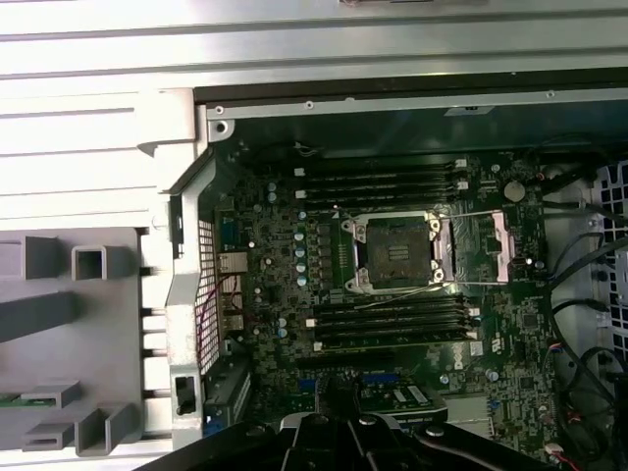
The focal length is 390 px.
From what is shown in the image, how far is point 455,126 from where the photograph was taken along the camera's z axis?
0.872ft

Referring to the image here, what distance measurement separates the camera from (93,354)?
1.216ft

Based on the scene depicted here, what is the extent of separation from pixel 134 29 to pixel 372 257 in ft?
1.068

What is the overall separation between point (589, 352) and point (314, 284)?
26.3cm

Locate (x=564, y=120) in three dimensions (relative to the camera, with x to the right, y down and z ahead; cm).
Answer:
(17.4, -8.3, 26.6)

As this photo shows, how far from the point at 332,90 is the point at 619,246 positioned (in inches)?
11.45

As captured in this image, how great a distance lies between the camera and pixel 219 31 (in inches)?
15.15

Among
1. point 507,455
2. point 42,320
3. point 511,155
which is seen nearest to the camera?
point 507,455

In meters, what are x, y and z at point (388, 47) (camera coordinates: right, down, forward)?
(0.075, -0.192, 0.384)

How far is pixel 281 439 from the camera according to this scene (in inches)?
3.85

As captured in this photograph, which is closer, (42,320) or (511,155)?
(42,320)

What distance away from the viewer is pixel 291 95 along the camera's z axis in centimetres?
21.4

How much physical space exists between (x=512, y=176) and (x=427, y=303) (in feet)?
0.483

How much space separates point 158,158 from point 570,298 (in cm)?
38.9

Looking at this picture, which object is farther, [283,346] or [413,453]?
[283,346]

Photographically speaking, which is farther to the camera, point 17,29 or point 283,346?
point 17,29

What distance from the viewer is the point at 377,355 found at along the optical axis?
14.18 inches

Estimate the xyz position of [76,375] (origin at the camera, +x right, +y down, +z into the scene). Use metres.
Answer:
(-0.227, 0.129, 0.369)

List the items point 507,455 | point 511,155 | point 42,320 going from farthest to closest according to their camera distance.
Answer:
point 511,155 → point 42,320 → point 507,455

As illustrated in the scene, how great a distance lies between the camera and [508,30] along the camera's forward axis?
38.3 centimetres

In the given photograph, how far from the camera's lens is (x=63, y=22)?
0.383 metres

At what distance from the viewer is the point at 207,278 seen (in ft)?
0.924

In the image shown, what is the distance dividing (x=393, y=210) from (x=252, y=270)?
0.468 feet
